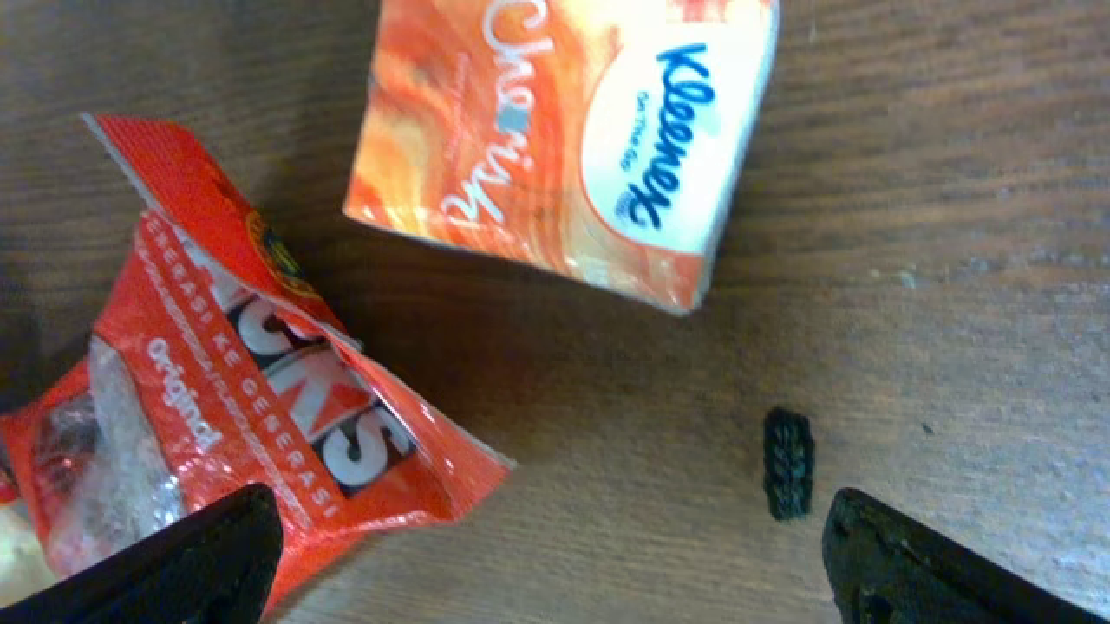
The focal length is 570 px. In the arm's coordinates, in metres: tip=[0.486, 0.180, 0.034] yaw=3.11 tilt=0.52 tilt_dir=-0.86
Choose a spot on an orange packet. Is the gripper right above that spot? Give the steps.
Orange packet: pixel (561, 111)
Going straight down, the gripper lands at: (610, 451)
Gap right in the picture: about -0.001 m
Gap up in the picture: about 0.070 m
Picture right, in the arm's axes = (cos(yaw), sin(yaw)) = (cos(3.11), sin(3.11)) = (-1.000, 0.032)
Picture up, in the arm's axes = (-sin(yaw), cos(yaw)) = (-0.032, -1.000)
Move = gap right * picture right + gap up * picture up = -0.001 * (-1.000, 0.032) + 0.070 * (-0.032, -1.000) = (-0.001, -0.070) m
New position = tip + move = (0.486, 0.180) + (-0.001, -0.070) = (0.485, 0.110) m
Distance to move = sqrt((-0.001)^2 + (-0.070)^2) = 0.070 m
Lined up (within 0.02 m)? 0.070 >= 0.02, so no
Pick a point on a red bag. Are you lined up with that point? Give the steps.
Red bag: pixel (226, 392)
Going straight down, the gripper lands at: (610, 451)
Gap right in the picture: about -0.080 m
Gap up in the picture: about 0.014 m
Picture right, in the arm's axes = (cos(yaw), sin(yaw)) = (cos(3.11), sin(3.11)) = (-1.000, 0.032)
Picture up, in the arm's axes = (-sin(yaw), cos(yaw)) = (-0.032, -1.000)
Move = gap right * picture right + gap up * picture up = -0.080 * (-1.000, 0.032) + 0.014 * (-0.032, -1.000) = (0.080, -0.017) m
New position = tip + move = (0.486, 0.180) + (0.080, -0.017) = (0.566, 0.163) m
Distance to move = sqrt(0.080^2 + (-0.017)^2) = 0.082 m
Lined up (within 0.02 m)? 0.082 >= 0.02, so no
